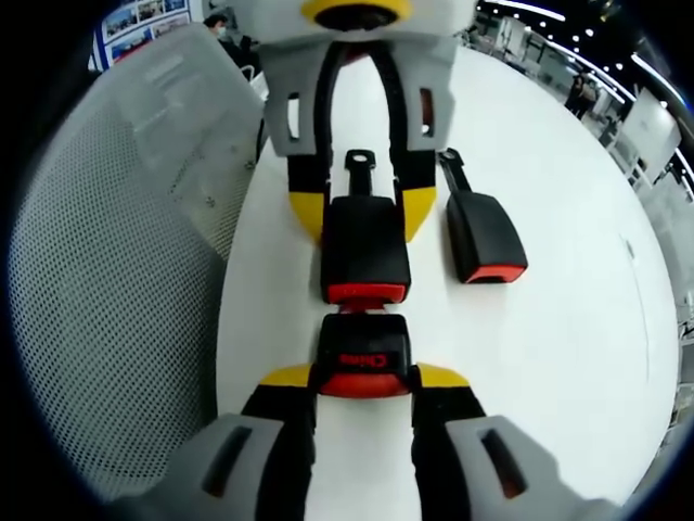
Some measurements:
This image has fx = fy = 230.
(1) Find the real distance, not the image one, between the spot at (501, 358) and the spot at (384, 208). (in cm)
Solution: 13.7 cm
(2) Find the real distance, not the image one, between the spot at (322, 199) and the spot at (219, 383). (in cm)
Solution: 13.8 cm
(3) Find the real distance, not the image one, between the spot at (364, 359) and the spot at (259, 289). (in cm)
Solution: 8.8 cm
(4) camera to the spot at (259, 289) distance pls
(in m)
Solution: 0.150 m
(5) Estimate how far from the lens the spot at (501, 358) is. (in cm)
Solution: 13.1 cm
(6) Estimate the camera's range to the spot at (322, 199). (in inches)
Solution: 4.9 in
